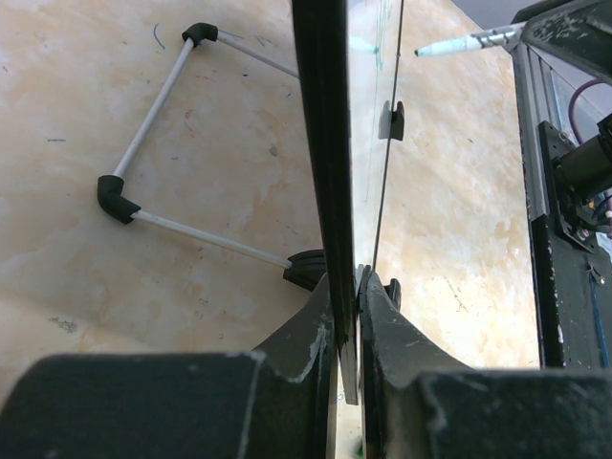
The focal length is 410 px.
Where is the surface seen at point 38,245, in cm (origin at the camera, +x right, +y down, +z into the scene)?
(-11.3, 0.7, 18.7)

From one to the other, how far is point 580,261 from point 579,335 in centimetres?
9.7

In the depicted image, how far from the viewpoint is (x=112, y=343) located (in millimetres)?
183

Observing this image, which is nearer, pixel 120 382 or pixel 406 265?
pixel 120 382

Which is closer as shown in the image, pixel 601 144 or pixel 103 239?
pixel 103 239

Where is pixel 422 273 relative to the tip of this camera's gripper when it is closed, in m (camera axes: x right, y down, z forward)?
(0.069, 0.012, 0.145)

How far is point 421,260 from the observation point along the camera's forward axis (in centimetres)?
30.0

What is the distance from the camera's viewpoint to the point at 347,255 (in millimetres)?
84

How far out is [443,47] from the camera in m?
0.242

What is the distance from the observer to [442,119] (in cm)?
40.7

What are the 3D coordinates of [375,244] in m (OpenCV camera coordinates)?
(0.048, 0.010, 0.282)

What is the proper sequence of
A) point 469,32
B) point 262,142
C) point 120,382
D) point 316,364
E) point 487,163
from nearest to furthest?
point 120,382 < point 316,364 < point 262,142 < point 487,163 < point 469,32

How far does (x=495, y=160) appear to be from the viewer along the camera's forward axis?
0.427 metres

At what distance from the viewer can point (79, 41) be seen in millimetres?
243

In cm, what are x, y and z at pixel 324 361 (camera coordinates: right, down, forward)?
(0.4, 2.9, 9.2)

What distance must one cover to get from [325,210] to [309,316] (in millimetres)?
41

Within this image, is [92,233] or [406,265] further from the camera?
[406,265]

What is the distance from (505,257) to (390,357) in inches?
12.61

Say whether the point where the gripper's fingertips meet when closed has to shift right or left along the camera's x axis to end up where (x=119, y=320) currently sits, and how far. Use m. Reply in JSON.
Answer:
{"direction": "left", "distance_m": 0.096}

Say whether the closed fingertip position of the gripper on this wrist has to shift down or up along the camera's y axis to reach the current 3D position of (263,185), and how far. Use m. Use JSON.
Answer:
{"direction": "up", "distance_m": 0.047}

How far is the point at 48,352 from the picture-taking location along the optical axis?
0.564ft

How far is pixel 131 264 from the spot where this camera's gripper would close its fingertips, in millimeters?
110

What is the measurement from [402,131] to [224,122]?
0.511ft

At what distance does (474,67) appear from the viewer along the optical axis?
508 millimetres

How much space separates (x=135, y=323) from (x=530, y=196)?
411 millimetres

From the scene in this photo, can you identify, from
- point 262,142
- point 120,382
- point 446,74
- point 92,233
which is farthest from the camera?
point 446,74

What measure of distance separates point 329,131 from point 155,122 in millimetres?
205
